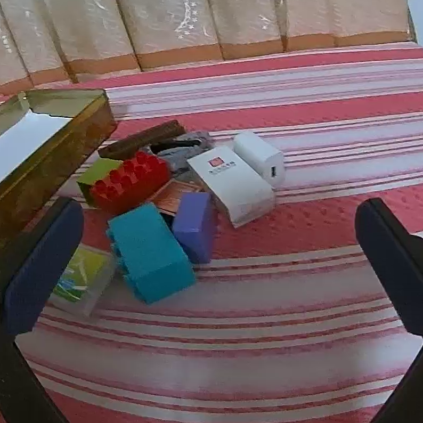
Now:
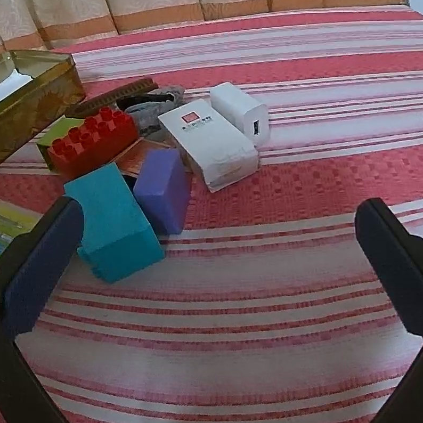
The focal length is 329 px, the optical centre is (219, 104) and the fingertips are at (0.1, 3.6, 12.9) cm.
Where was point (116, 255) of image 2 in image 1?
[156, 281]
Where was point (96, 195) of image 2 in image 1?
[137, 230]
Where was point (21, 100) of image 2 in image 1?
[70, 133]
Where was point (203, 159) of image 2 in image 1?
[228, 199]
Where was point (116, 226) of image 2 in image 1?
[156, 256]
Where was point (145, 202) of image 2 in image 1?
[182, 237]
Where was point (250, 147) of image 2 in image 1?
[268, 189]
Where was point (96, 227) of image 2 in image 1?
[139, 257]
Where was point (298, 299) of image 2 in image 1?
[307, 315]
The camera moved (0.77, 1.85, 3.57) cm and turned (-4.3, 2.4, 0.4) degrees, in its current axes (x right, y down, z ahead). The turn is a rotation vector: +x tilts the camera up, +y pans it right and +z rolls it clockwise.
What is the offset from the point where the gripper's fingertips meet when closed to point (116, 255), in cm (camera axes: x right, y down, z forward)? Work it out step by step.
Match in image 1: (156, 281)
Lens distortion: too large to triangulate
Depth ≈ 15.4 cm
Right of the camera ≈ -5.4 cm
Down from the camera ≈ 8.0 cm
From the fingertips = (right, down, depth) − fingertips = (-5.4, 8.0, 15.4) − (0.1, 3.6, 12.9) = (-5.5, 4.4, 2.5) cm
Between the fingers? no
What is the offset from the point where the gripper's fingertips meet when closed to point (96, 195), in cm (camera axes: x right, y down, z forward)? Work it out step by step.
Match in image 1: (137, 230)
Lens distortion: too large to triangulate
Depth ≈ 18.0 cm
Right of the camera ≈ -7.3 cm
Down from the camera ≈ 5.4 cm
From the fingertips = (right, down, depth) − fingertips = (-7.3, 5.4, 18.0) − (0.1, 3.6, 12.9) = (-7.4, 1.8, 5.1) cm
Between the fingers? no
